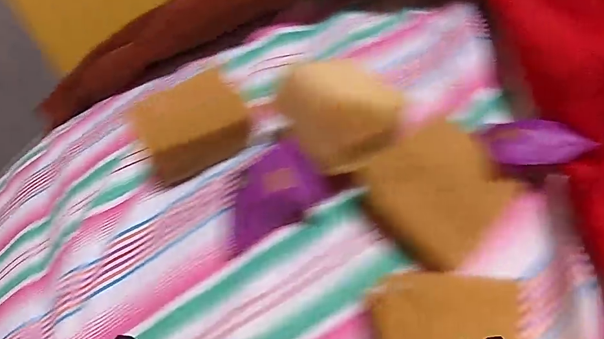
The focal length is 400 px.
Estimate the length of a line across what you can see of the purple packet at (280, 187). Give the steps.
Physical size ≈ 6.2 cm
Edge pixels: (232, 227), (312, 161)
Apparent size = √((312 - 232)² + (227 - 161)²) = 104 px
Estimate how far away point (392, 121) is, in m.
0.199
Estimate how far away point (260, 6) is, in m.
0.311
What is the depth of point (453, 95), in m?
0.251
